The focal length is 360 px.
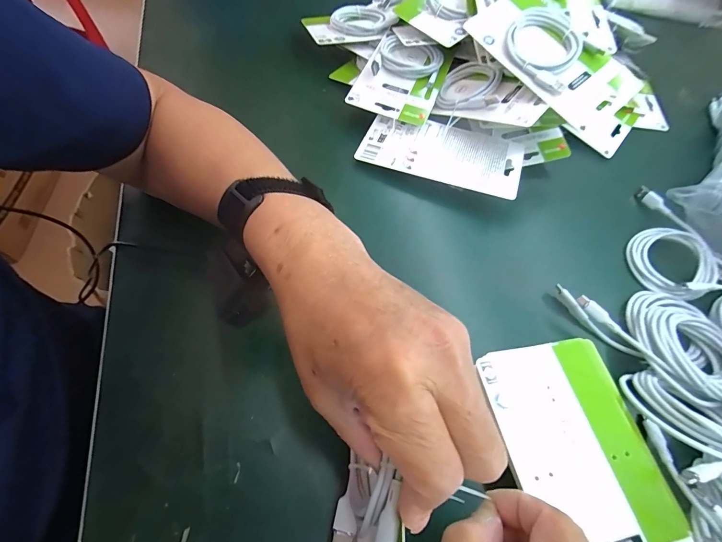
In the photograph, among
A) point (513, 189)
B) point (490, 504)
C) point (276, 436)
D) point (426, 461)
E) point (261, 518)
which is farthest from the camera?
point (513, 189)

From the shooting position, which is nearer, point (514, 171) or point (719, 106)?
point (514, 171)

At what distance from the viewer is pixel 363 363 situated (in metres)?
0.14

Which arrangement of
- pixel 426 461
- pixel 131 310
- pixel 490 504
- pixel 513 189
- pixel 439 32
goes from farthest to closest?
pixel 439 32, pixel 513 189, pixel 131 310, pixel 490 504, pixel 426 461

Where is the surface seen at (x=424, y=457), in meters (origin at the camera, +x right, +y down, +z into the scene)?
(0.023, 0.068, 0.131)

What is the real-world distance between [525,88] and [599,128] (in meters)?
0.14

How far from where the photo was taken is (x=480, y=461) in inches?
5.54

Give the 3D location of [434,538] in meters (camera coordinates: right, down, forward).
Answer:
(0.044, 0.159, 0.213)

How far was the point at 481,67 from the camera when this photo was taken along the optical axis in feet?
1.45

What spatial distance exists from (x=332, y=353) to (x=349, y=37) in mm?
489

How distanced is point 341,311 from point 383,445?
2.23 inches

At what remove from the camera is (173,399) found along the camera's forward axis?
10.24 inches

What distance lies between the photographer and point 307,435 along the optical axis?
26.3 cm

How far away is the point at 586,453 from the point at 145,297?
0.35m

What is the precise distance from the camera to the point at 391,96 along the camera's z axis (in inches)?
17.35

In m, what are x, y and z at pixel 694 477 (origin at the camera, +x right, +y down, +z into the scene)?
(0.209, 0.129, 0.224)

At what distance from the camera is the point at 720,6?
62.8cm

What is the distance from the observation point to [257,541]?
0.740 feet

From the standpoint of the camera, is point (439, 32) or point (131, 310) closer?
point (131, 310)

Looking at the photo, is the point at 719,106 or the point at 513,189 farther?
the point at 719,106

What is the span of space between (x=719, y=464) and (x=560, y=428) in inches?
3.68

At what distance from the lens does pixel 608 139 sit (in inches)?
17.97

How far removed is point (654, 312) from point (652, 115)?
33.6 cm
